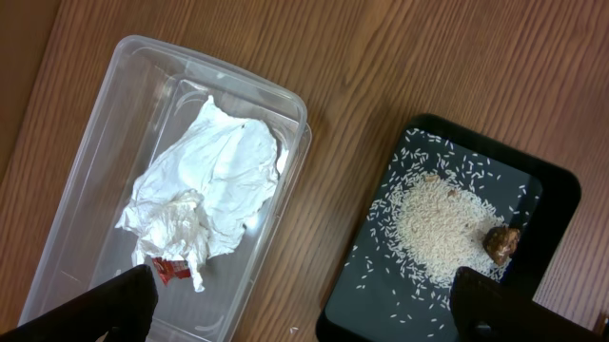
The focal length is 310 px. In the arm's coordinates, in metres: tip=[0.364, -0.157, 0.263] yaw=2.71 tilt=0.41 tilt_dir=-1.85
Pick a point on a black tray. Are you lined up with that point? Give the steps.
Black tray: pixel (356, 319)
Going straight down, the gripper lands at: (318, 194)
Error right in the image: about 0.046 m
Error up in the image: about -0.148 m
Image right, in the arm's axes = (cos(yaw), sin(yaw)) = (cos(2.71), sin(2.71)) = (-0.908, 0.418)
Image up, in the arm's axes = (-sin(yaw), cos(yaw)) = (-0.418, -0.908)
Move = error right * image right + error up * image up = 0.046 * (-0.908, 0.418) + (-0.148) * (-0.418, -0.908) = (0.020, 0.154) m
Goal = tip + move = (0.364, -0.157) + (0.020, 0.154) = (0.384, -0.003) m
Length of the move = sqrt(0.020^2 + 0.154^2) = 0.155 m
Lined up (within 0.02 m)? 0.155 >= 0.02, so no
